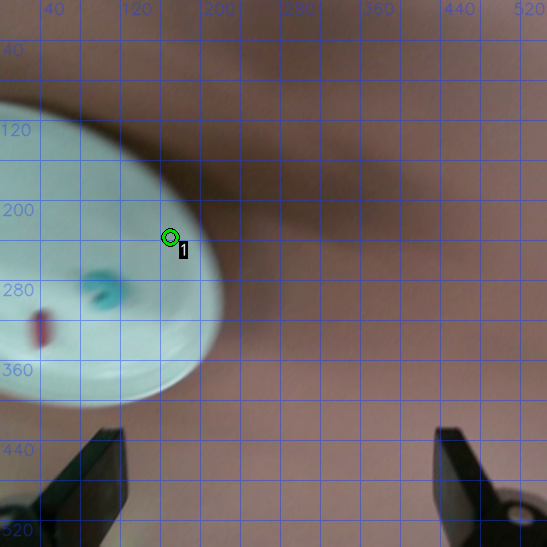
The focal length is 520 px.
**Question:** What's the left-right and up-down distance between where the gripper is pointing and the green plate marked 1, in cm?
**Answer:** left: 6.7 cm, up: 5.5 cm

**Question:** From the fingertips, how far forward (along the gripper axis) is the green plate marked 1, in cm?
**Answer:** 11.7 cm

